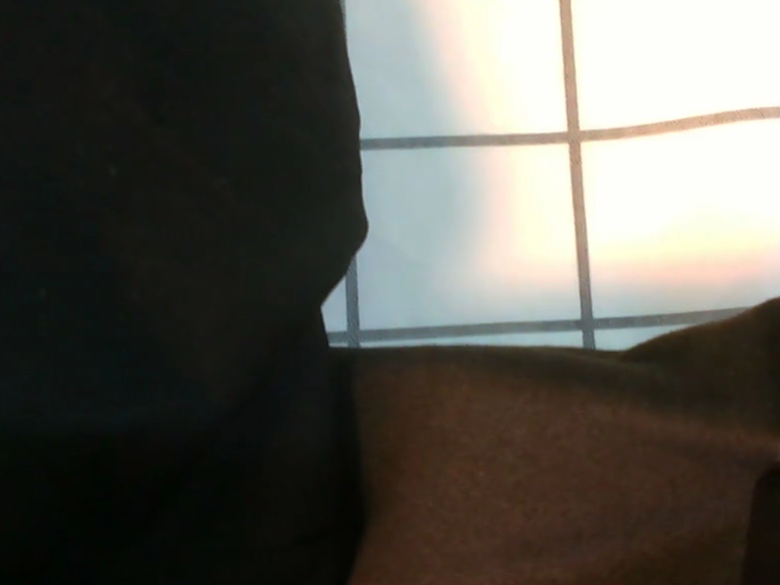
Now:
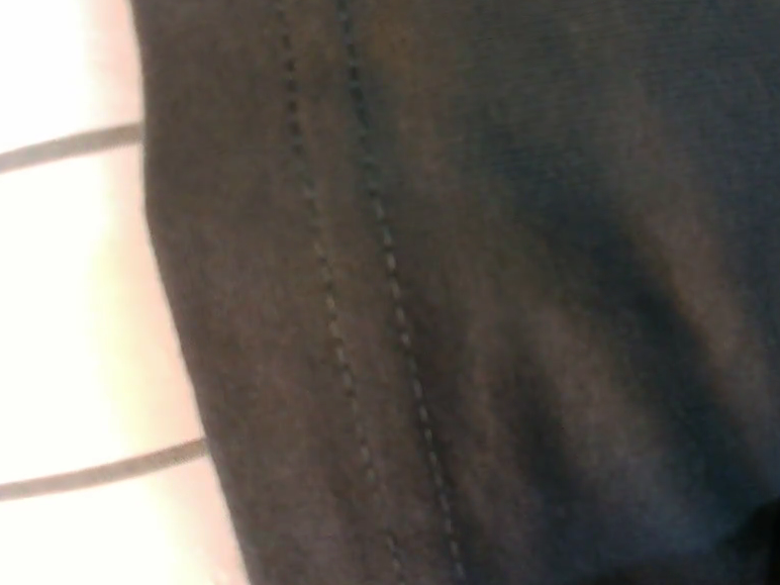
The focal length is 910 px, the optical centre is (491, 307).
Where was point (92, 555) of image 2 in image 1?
out of view
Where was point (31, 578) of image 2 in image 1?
out of view
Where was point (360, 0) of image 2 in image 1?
out of view
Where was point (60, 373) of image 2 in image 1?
out of view
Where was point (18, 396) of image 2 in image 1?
out of view
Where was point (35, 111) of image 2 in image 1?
out of view
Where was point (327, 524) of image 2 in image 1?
out of view
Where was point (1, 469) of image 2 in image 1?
out of view
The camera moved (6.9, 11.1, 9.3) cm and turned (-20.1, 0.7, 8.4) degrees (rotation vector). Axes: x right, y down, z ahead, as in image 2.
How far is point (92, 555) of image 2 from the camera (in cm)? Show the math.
In image 1: out of view, so can't triangulate
Depth by eye ≈ 12.0 cm
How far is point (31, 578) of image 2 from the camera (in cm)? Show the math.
In image 1: out of view, so can't triangulate
Depth by eye ≈ 12.0 cm
